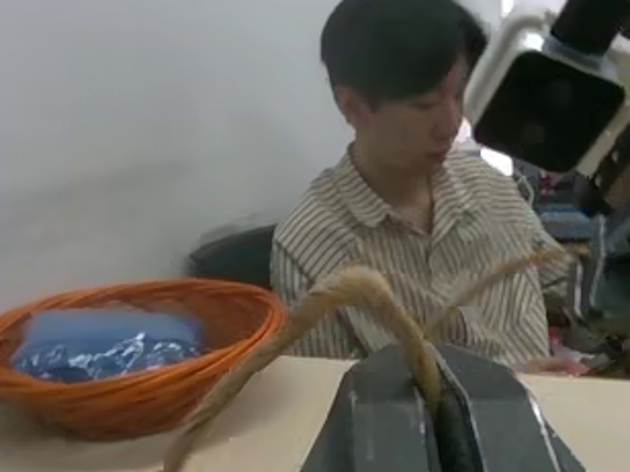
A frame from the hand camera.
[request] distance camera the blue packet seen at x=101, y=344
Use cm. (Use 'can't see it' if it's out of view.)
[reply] About 71.3 centimeters
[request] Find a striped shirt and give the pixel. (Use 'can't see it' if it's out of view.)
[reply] x=340, y=254
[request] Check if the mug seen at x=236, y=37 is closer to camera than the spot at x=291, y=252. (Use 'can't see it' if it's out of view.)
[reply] can't see it
